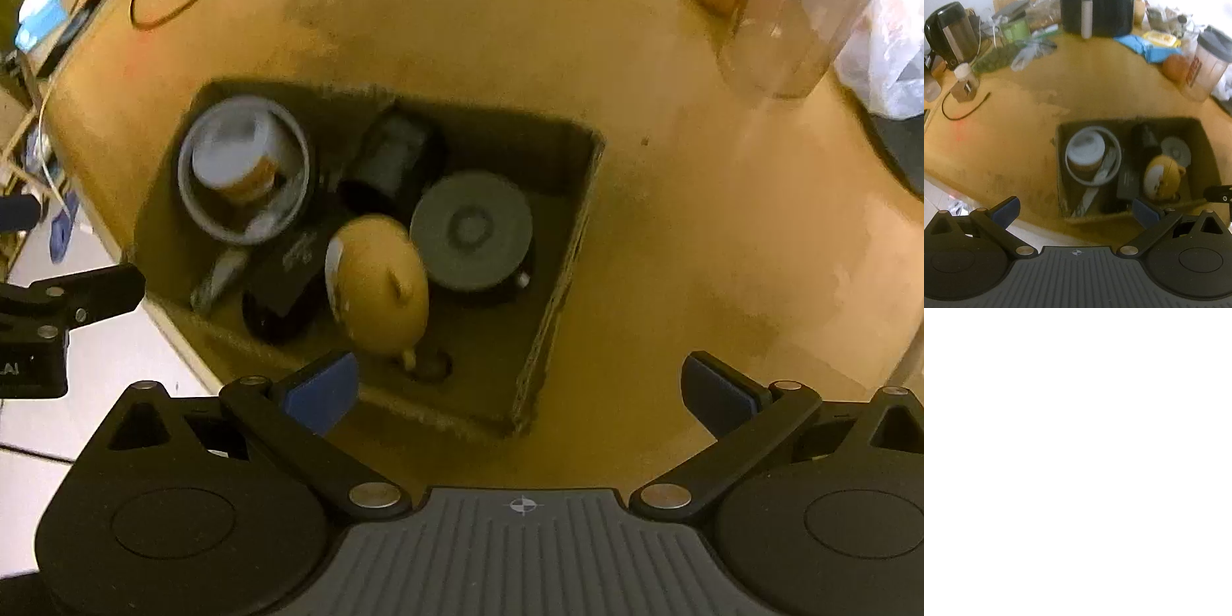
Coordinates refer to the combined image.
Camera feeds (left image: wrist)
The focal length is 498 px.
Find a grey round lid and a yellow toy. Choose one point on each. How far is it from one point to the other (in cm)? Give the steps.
Grey round lid: pixel (472, 229), depth ≈ 22.8 cm
Yellow toy: pixel (381, 286), depth ≈ 19.6 cm
Gap in the image plane ≈ 4.2 cm
Depth gap = 22.8 - 19.6 = 3.2 cm
Total distance = √(gap in the image plane² + depth gap²) = √(4.2² + 3.2²) = 5.3 cm
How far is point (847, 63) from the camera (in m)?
0.28
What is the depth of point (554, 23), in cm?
33.3
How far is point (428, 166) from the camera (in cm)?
23.7
